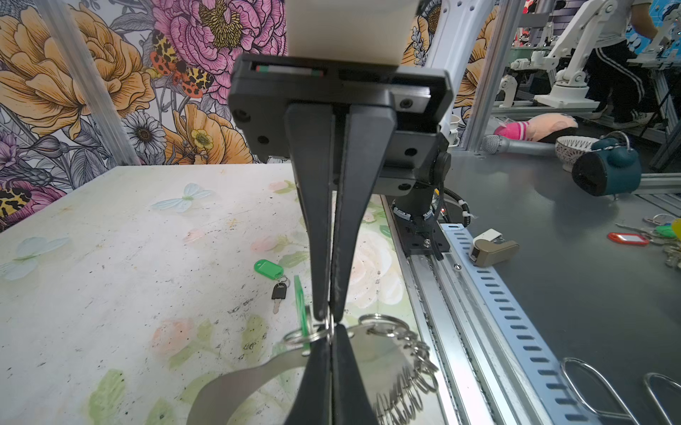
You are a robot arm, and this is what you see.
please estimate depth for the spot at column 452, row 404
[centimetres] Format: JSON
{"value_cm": 22.0}
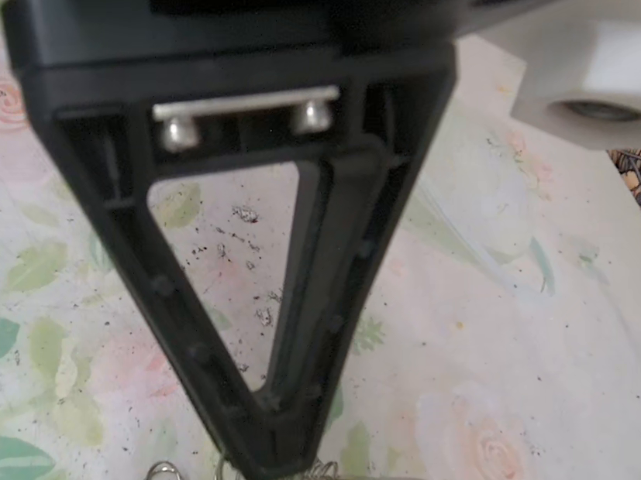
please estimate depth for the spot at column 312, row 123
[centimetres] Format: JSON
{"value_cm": 8.0}
